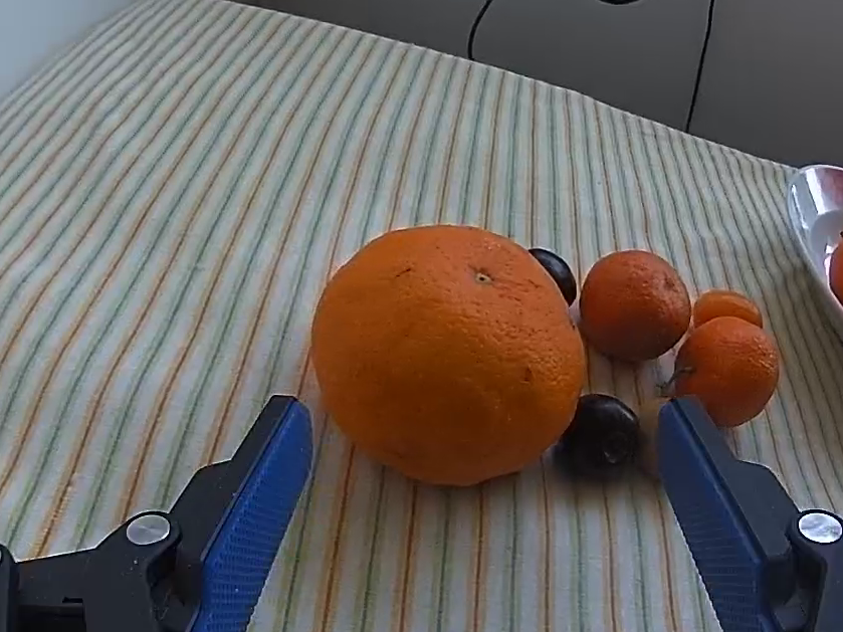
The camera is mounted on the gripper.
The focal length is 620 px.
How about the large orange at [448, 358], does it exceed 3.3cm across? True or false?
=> True
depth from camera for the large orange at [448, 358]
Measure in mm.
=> 136mm
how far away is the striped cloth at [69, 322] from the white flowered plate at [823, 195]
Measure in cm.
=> 35.2cm
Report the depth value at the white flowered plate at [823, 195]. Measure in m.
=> 0.306m
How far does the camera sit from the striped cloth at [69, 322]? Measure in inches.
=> 6.2in
